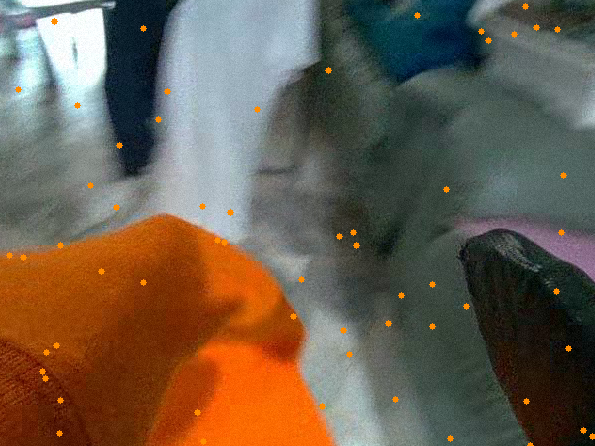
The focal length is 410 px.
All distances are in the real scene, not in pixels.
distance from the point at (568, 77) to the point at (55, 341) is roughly 1023 mm
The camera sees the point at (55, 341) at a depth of 74 mm.
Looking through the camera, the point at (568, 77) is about 835 mm away.
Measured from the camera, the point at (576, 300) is 66 mm away.
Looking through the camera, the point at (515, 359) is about 80 mm away.
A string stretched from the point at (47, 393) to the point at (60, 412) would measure 4 mm.
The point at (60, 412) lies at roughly 68 mm from the camera.
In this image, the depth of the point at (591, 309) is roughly 64 mm.
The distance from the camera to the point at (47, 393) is 67 mm.
